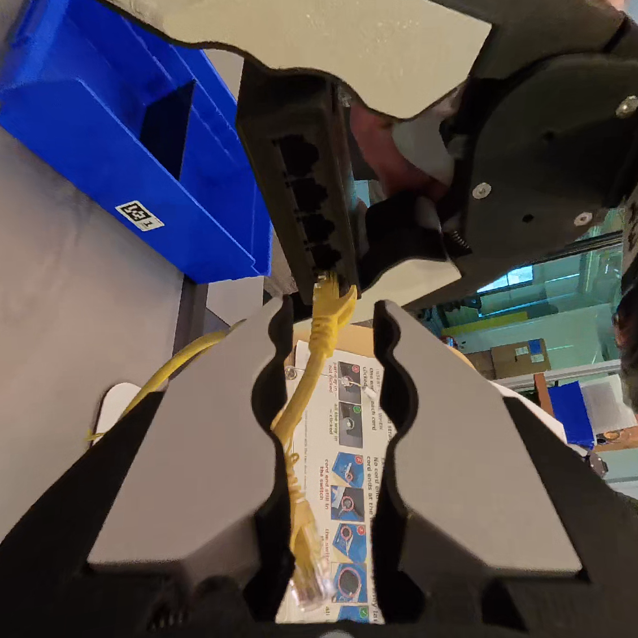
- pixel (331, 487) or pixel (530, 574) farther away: pixel (331, 487)
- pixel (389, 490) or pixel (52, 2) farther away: pixel (52, 2)
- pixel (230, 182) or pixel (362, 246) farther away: pixel (230, 182)
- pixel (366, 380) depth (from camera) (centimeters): 43.3
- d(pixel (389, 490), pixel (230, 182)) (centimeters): 65.9
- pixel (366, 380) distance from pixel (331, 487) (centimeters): 11.0
